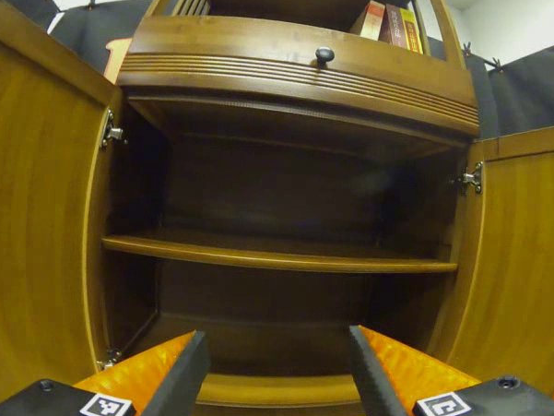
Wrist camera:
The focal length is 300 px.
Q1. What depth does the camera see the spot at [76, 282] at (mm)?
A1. 294 millimeters

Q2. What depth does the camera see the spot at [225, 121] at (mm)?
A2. 466 millimeters

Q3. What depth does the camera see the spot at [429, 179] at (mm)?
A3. 542 millimeters

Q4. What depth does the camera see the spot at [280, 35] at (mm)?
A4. 370 millimeters

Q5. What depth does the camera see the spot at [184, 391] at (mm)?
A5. 100 millimeters

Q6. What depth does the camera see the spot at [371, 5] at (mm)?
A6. 530 millimeters

